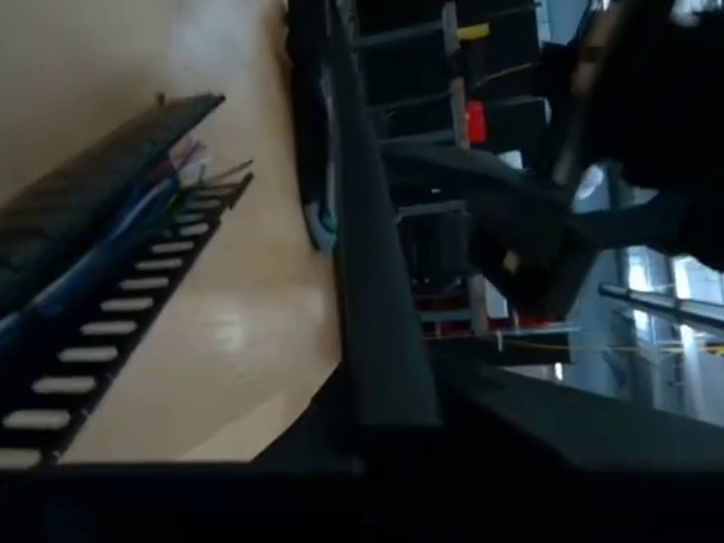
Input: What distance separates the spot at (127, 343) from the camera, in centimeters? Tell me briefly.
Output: Around 16.7 centimeters.
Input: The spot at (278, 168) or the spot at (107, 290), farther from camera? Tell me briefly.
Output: The spot at (278, 168), it's more distant.
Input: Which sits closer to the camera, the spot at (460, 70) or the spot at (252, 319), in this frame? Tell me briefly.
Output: That would be the spot at (252, 319).
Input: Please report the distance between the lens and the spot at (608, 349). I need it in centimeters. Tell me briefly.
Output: Looks like 441.0 centimeters.
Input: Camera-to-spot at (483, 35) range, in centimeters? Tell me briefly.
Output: About 259.5 centimeters.
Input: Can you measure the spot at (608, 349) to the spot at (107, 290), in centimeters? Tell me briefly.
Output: Straight line: 484.4 centimeters.
